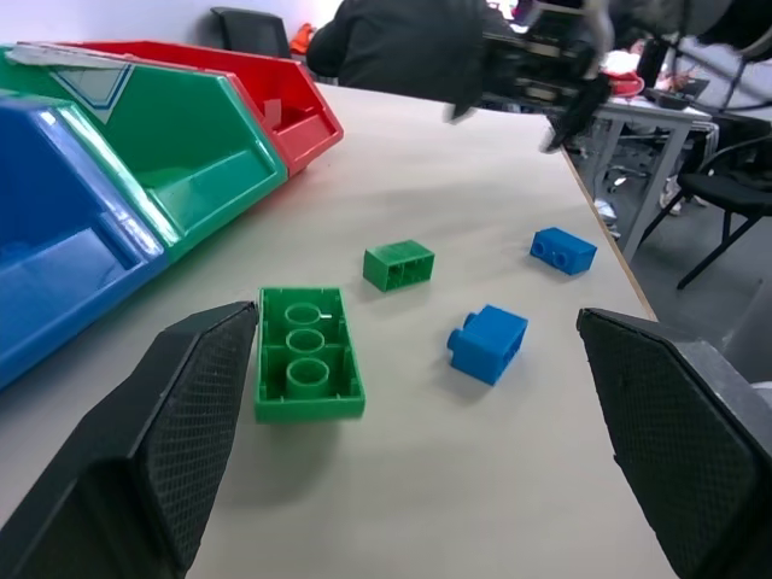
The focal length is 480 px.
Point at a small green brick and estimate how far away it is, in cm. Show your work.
Location: (395, 265)
Opposite edges: (363, 273), (433, 257)
Apparent size = √((433 − 363)² + (273 − 257)²) = 72 px
Actual size ≈ 3.9 cm
Distance from the camera = focal length × actual size ÷ apparent size = 480 × 3.9 ÷ 72 = 26.0 cm
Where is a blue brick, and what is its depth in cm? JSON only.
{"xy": [484, 349], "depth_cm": 18.7}
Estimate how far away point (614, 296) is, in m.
0.271
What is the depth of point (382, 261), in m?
0.242
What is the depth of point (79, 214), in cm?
17.8
